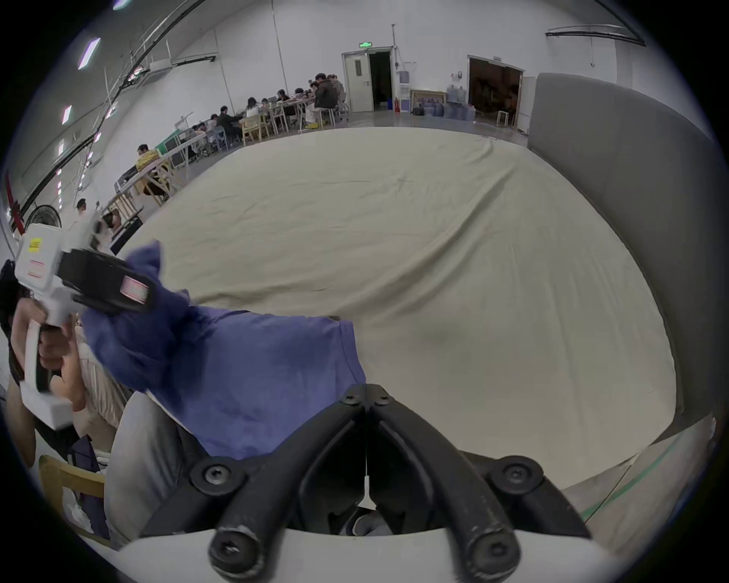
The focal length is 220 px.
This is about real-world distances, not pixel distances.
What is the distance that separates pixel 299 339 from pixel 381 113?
22.623 feet

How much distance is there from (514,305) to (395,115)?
6375mm

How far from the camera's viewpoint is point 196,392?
0.556 feet

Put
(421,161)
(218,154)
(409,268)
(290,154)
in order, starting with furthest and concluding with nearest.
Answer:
(218,154), (290,154), (421,161), (409,268)

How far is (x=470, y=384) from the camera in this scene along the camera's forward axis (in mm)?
199

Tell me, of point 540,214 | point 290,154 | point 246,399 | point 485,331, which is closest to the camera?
point 246,399

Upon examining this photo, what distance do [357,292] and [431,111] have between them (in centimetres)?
638.5

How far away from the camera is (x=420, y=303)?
0.27 m

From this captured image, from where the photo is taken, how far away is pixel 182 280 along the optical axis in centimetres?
34.9

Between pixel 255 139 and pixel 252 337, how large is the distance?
19.984 ft

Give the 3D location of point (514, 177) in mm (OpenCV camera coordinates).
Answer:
(474, -360, 509)

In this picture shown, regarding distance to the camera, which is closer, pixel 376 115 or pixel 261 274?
pixel 261 274

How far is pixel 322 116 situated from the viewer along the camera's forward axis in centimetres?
363.6

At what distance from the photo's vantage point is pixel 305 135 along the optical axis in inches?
42.43

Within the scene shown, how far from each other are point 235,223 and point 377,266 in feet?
1.25

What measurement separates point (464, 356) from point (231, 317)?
0.30 m

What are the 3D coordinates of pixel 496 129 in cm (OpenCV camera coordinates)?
(339.0, -415.5, 377.9)

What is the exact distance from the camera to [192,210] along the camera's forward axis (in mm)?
584

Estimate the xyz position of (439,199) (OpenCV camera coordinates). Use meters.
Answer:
(0.163, -0.198, 0.420)

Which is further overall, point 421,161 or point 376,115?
point 376,115

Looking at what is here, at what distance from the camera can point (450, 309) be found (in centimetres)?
25.8

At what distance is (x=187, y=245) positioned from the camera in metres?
0.43

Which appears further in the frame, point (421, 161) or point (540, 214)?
point (421, 161)
